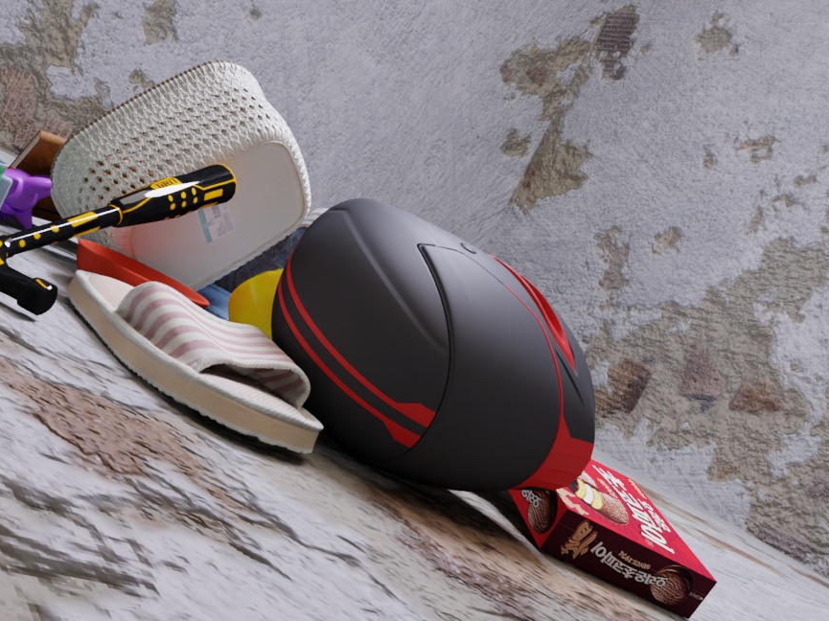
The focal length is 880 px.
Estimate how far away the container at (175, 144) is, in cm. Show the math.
Edge pixels: (84, 238), (278, 113)
Physical span parallel to the image plane ≈ 23.3 cm
Span in pixels = √((278 − 84)² + (238 − 113)²) = 231 px
Depth = focal length × physical span / span in pixels = 880 × 23.3 / 231 = 88.8 cm
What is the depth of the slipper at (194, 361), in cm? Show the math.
Edge pixels: (69, 295), (319, 421)
Physical span parallel to the image plane ≈ 18.6 cm
Span in pixels = √((319 − 69)² + (421 − 295)²) = 280 px
Depth = focal length × physical span / span in pixels = 880 × 18.6 / 280 = 58.5 cm
